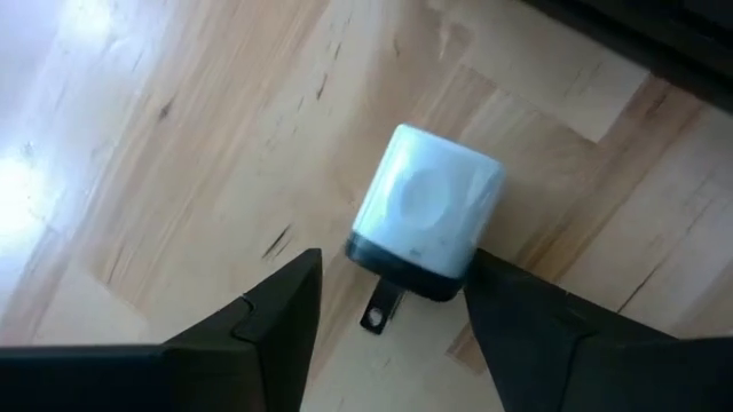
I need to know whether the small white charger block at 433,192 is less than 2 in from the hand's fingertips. yes
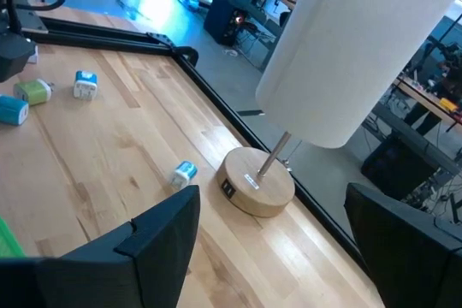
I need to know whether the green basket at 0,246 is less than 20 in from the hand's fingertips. yes
